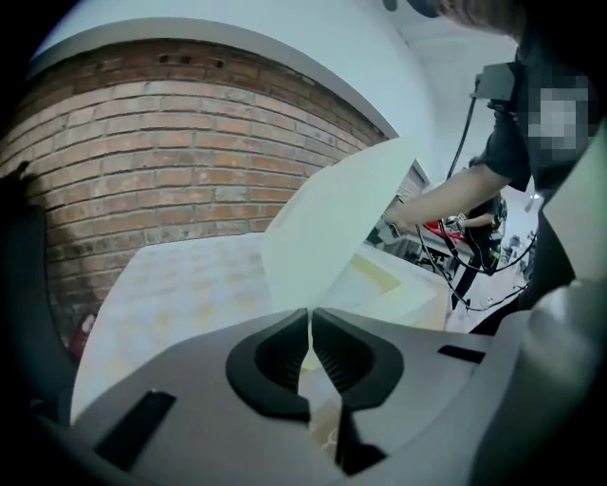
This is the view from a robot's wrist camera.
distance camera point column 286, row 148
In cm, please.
about 51.2 centimeters

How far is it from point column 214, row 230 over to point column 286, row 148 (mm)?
about 415 millimeters

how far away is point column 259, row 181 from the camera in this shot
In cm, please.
about 49.6 centimeters

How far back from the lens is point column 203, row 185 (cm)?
about 38.5 centimeters

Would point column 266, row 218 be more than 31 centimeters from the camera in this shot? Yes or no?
yes

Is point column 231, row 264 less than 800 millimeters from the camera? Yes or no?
yes

